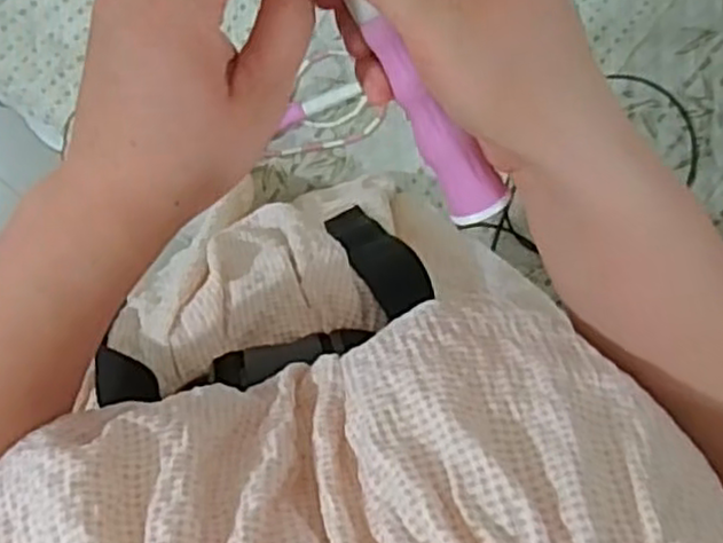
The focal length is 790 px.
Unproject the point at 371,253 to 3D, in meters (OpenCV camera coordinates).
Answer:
(0.005, -0.012, 0.447)

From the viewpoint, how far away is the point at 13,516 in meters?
0.25

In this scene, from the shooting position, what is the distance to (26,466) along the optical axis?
0.833 ft

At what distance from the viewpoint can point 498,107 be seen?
0.25m

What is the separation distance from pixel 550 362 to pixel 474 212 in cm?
6.0

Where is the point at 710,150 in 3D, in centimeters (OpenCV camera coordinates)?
(41.2, -14.8, 95.4)

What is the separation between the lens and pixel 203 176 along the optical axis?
26.0 cm

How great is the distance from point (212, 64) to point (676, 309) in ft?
0.60

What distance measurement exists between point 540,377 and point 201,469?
0.12m

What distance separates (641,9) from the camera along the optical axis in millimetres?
937

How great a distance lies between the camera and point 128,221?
0.851ft

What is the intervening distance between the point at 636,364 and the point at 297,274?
18.2 cm

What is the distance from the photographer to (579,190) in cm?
26.1

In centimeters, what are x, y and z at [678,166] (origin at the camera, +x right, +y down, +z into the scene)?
(37.5, -12.9, 95.6)

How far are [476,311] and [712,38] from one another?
0.80 metres

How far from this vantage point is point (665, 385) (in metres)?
0.30

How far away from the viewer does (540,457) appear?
0.25m
